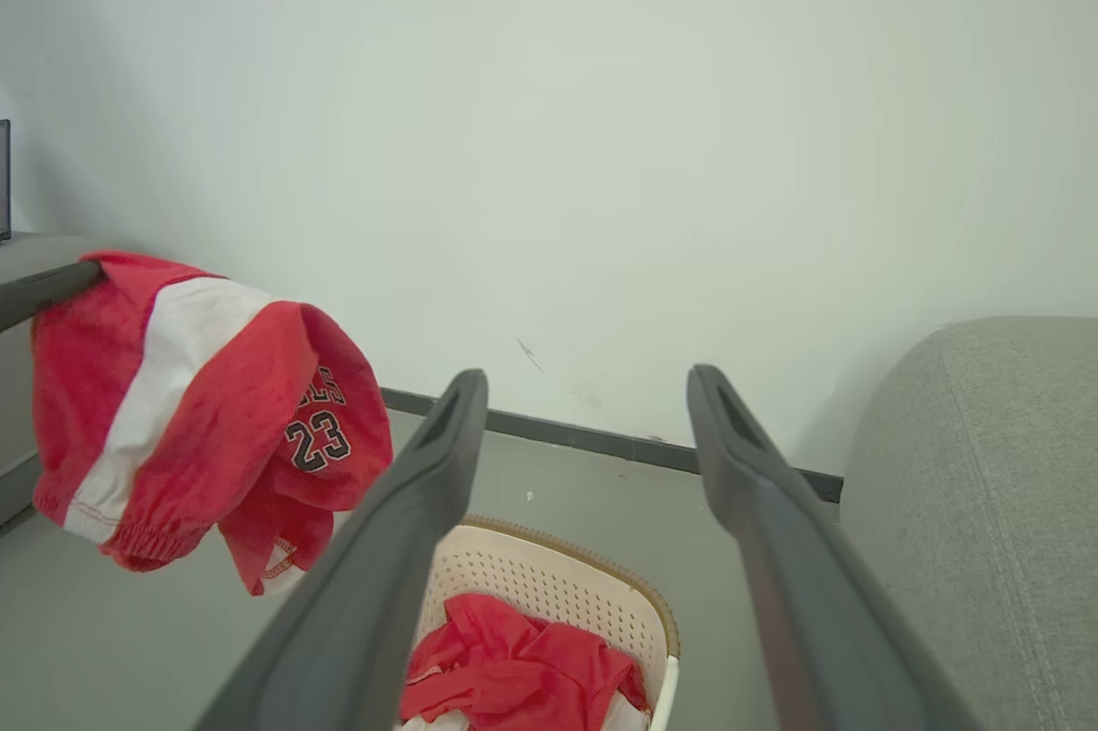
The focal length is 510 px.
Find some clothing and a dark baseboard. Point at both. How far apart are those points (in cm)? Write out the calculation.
Clothing: pixel (212, 415), depth ≈ 21.7 cm
Dark baseboard: pixel (643, 450), depth ≈ 74.3 cm
Gap in the image plane ≈ 29.3 cm
Depth gap = 74.3 − 21.7 = 52.6 cm
Total distance = √(gap in the image plane² + depth gap²) = √(29.3² + 52.6²) = 60.2 cm
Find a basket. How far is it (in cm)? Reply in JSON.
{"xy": [503, 559], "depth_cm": 53.1}
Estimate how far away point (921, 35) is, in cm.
37.0
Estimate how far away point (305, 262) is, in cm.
81.9
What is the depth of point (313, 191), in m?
0.724
